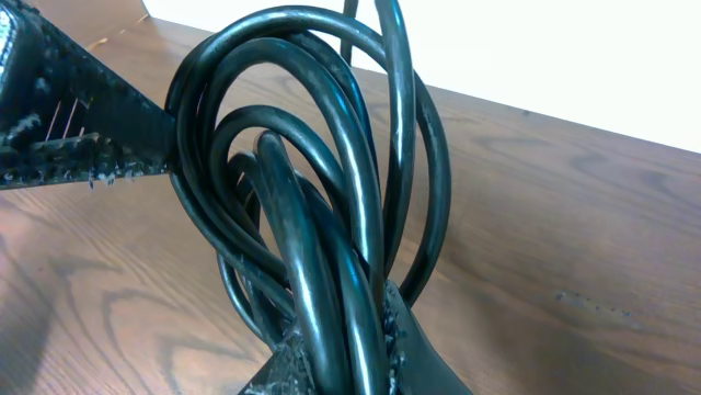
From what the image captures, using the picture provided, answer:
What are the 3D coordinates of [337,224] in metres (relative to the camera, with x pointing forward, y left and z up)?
(0.084, 0.002, -0.007)

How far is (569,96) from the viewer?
1.811ft

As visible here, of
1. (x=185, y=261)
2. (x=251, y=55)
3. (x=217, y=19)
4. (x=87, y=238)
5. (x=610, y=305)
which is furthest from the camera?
(x=217, y=19)

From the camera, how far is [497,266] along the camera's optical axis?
1.415ft

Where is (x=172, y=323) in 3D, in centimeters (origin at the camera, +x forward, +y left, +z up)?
(42.0, 20.8, -15.1)

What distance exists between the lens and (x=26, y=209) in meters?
0.548

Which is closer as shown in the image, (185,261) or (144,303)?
(144,303)

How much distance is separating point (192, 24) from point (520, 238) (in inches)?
34.70

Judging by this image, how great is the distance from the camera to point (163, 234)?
0.499m

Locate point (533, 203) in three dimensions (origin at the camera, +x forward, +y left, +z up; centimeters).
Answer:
(48.2, -25.4, -1.1)

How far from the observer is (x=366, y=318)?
0.070 m

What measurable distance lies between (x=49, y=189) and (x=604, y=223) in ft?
2.701

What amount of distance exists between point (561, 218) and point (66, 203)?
72.4cm

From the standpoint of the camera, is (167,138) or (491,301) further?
(491,301)

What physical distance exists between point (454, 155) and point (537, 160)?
0.121 meters

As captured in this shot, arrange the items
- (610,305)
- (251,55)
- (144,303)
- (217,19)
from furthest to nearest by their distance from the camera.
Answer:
(217,19), (144,303), (610,305), (251,55)

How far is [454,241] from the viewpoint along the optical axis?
17.96 inches

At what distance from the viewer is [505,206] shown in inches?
19.02

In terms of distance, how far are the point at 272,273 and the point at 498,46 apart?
1.854 ft

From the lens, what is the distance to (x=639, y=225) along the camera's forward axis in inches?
17.68

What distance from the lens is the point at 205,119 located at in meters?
0.124

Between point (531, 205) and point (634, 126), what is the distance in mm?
227
